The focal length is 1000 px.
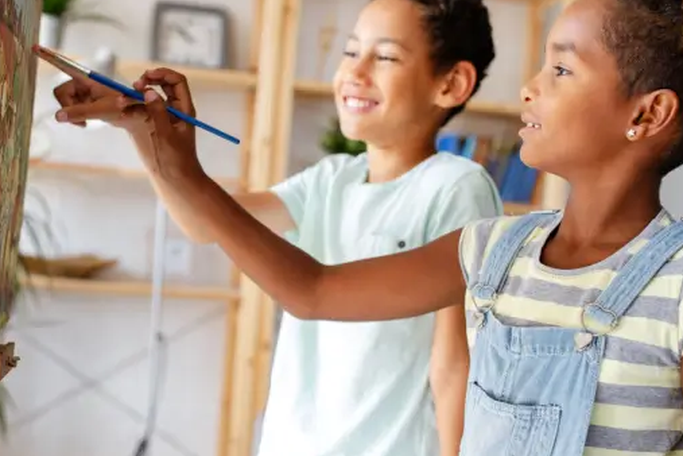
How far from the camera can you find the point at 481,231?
1.28 metres

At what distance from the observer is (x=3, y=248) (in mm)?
1275

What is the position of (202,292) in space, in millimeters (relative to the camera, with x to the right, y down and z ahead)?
(-422, 194, 3016)

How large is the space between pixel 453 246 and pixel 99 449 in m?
2.25

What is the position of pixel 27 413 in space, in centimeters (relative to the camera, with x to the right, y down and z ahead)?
(-102, 60, 316)

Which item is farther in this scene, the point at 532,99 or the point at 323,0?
the point at 323,0

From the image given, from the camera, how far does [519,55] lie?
3594 millimetres

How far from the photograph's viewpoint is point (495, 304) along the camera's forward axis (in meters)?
1.19

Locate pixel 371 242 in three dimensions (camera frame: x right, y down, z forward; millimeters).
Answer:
(44, 22, 1520)

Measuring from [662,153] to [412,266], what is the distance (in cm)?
33

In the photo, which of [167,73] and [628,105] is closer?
[628,105]

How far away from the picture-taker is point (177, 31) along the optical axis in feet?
10.5

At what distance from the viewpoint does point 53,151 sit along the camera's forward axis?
3.19 metres

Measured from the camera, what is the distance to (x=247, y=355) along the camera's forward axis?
9.84ft

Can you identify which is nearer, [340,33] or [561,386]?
[561,386]

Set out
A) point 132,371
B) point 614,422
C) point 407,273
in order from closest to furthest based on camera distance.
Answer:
point 614,422
point 407,273
point 132,371

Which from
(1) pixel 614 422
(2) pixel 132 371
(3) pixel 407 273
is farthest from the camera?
(2) pixel 132 371

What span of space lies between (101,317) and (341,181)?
178 centimetres

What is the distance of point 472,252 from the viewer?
4.14 feet

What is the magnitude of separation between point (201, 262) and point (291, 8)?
2.88 ft

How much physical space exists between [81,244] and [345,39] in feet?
3.65

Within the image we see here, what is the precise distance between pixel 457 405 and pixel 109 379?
2.05 m

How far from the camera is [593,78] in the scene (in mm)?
1164
